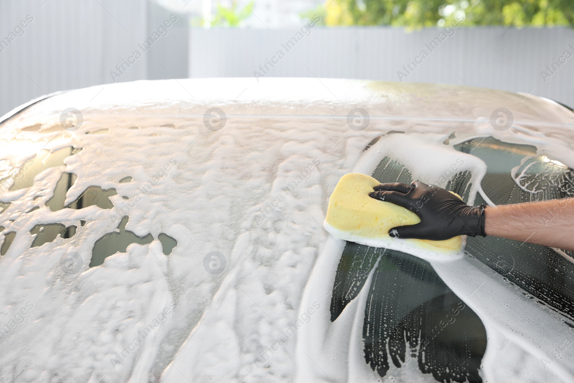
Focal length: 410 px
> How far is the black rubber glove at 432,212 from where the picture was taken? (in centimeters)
61.2 cm
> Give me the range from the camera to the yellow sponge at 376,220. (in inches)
24.6 in
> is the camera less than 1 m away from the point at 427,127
Yes
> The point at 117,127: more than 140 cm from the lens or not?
No
